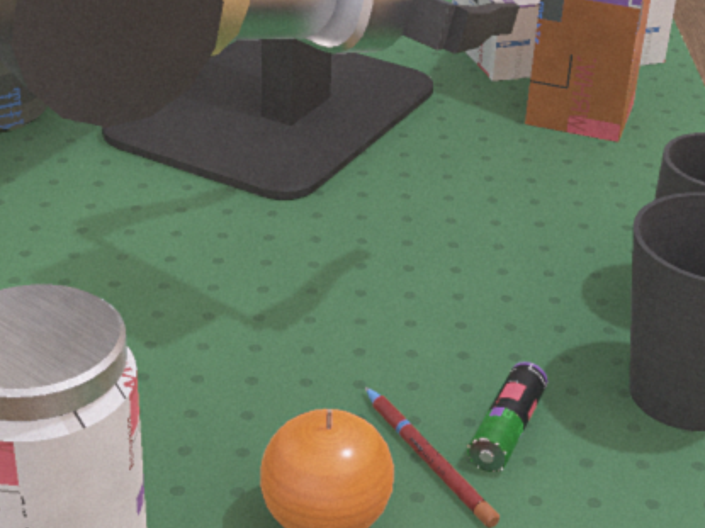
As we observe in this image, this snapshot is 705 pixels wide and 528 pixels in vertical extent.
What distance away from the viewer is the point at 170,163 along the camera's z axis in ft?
3.017

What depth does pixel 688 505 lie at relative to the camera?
0.660m

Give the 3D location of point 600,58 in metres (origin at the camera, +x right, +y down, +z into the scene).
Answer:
(0.176, -0.146, 0.951)

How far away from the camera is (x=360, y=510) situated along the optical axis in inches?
23.81

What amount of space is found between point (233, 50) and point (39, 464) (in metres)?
0.618

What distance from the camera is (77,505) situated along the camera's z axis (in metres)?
0.511

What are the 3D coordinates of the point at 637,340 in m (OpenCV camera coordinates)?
(0.150, 0.040, 0.701)

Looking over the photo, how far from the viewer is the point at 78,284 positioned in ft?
2.631

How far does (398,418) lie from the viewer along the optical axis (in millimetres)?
696

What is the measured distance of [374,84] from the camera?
1022mm

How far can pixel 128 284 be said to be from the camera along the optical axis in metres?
0.804

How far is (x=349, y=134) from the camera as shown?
0.952 metres

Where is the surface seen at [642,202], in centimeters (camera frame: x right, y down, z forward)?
(19.8, -4.2, 90.8)
